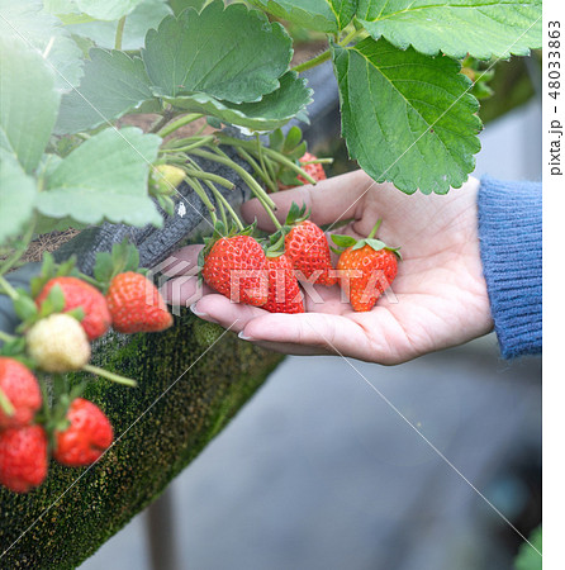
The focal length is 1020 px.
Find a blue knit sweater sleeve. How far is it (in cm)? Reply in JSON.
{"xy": [512, 262], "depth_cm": 59.9}
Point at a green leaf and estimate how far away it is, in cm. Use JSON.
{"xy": [407, 115], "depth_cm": 51.4}
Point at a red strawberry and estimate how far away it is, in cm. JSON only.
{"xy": [365, 269], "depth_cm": 55.4}
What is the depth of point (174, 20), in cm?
47.5
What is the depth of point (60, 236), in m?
0.44
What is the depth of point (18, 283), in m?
0.40
